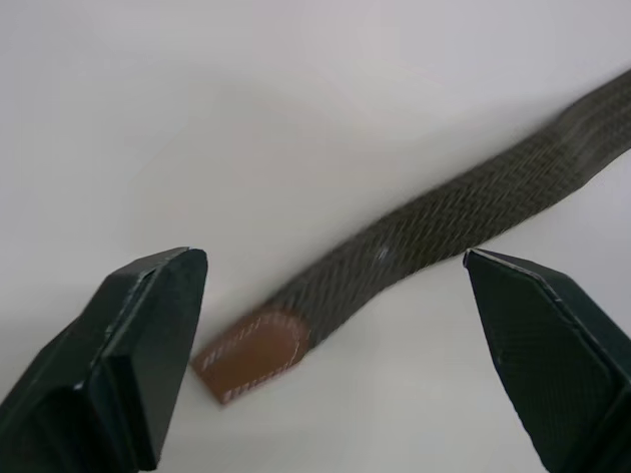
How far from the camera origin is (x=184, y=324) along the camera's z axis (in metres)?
0.08

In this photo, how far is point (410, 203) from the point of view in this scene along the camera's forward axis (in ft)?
0.48

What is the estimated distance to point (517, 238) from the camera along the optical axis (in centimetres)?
15.5

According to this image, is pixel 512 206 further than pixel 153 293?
Yes

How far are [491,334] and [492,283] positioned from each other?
0.039ft

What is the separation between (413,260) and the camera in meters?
0.15

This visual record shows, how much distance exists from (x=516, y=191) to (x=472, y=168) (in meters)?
0.02

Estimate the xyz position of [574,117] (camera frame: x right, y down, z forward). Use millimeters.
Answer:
(106, -49, 159)

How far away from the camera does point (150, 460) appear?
6.6 cm

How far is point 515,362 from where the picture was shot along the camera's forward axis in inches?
3.12

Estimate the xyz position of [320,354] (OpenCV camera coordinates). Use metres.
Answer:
(0.002, 0.042, 0.141)

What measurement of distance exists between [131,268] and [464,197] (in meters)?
0.12

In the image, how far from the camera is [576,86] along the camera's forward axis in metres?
0.16

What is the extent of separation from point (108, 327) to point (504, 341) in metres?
0.08

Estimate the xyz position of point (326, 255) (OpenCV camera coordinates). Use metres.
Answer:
(0.004, 0.007, 0.143)

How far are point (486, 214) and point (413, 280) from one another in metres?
0.04

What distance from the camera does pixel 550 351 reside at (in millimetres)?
68

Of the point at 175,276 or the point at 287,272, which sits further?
the point at 287,272

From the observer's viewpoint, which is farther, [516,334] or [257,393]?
[257,393]

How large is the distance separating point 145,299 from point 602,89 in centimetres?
18.8

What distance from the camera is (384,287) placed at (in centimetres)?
14.6
